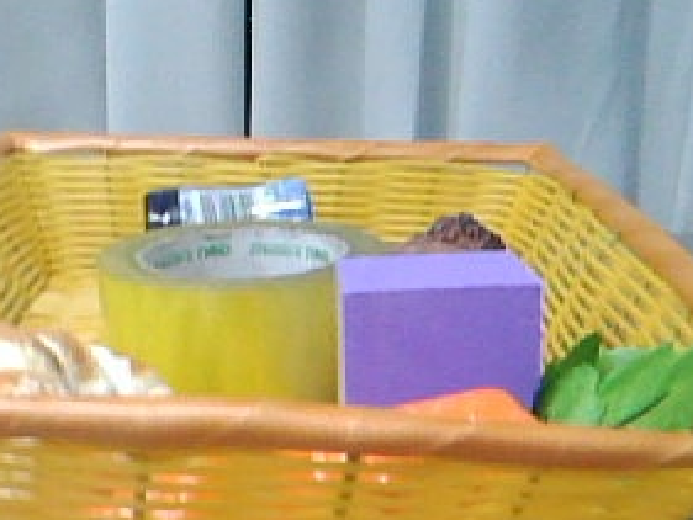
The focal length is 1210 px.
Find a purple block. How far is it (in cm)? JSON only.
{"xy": [440, 331], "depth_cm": 36.1}
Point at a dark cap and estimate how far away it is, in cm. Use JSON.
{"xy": [164, 208], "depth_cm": 56.7}
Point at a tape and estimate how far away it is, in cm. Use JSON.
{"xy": [220, 309], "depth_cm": 41.3}
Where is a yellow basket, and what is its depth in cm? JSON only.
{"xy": [196, 506], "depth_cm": 27.0}
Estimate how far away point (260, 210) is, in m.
0.57
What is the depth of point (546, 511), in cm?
27.4
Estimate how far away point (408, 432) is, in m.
0.26
